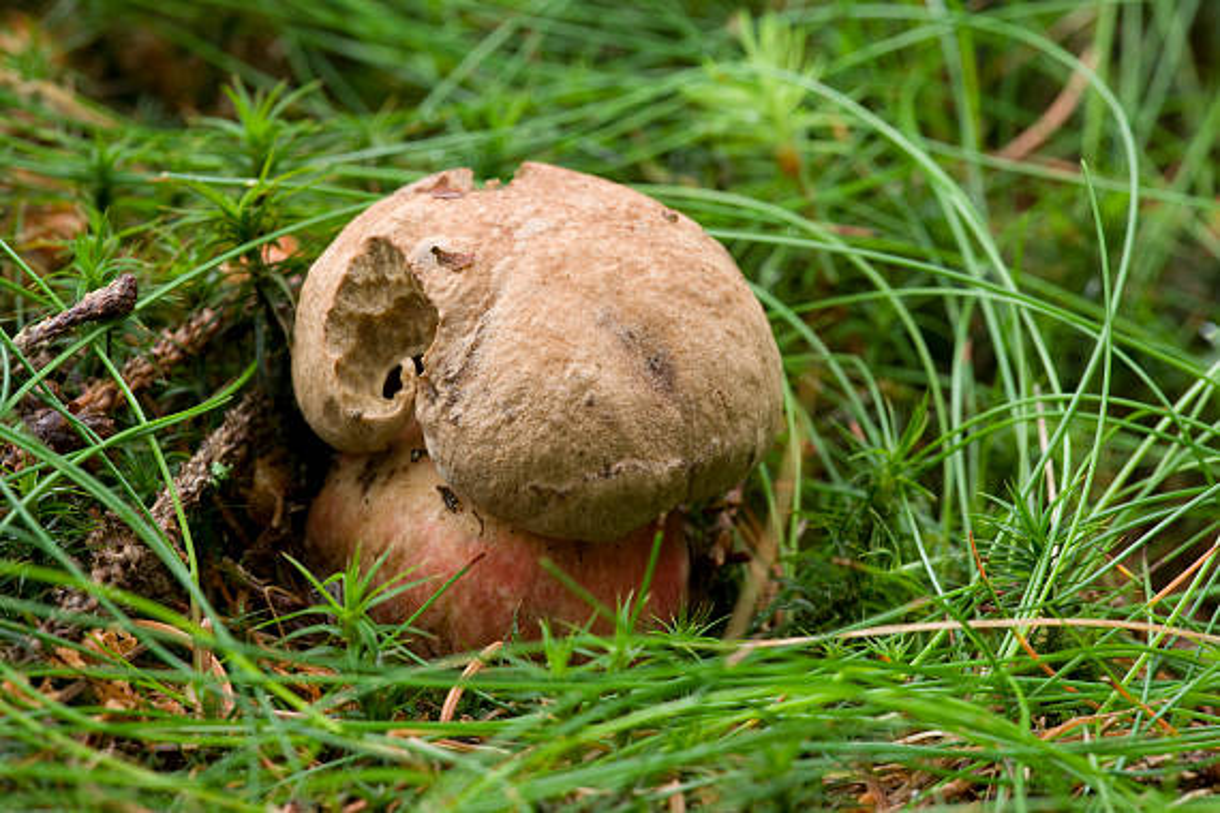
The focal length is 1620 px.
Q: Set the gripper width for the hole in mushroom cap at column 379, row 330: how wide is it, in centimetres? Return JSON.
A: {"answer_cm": 1.9}
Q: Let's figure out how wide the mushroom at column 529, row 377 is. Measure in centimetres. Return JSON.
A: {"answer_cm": 7.9}
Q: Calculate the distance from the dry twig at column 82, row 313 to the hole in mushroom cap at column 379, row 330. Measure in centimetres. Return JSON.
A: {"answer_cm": 5.0}
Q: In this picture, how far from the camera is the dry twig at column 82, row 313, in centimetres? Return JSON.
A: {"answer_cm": 27.2}
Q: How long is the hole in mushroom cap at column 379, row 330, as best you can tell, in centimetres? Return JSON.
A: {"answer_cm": 3.0}
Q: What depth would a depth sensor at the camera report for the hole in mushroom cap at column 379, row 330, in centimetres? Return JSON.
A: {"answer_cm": 27.9}
